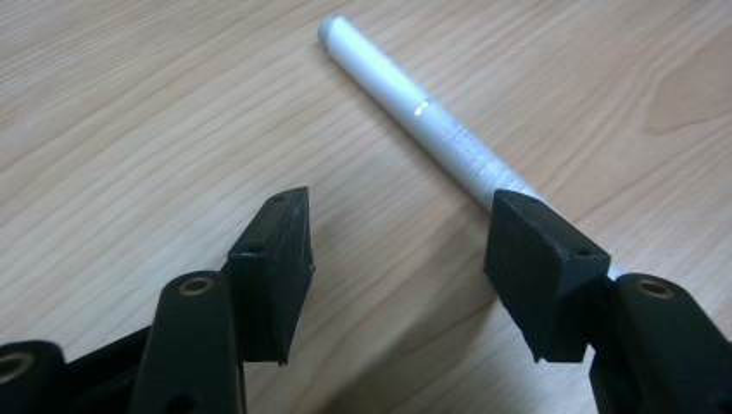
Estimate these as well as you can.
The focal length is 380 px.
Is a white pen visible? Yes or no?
Yes
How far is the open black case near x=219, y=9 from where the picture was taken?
I don't see an open black case.
